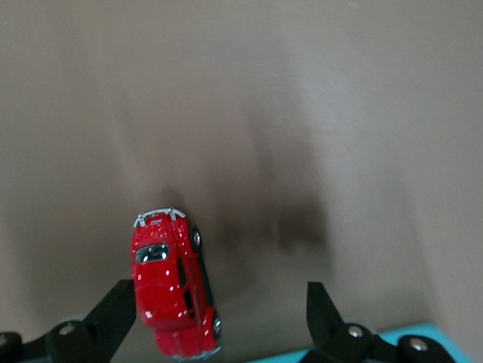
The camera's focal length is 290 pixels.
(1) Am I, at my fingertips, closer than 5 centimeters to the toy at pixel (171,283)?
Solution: yes
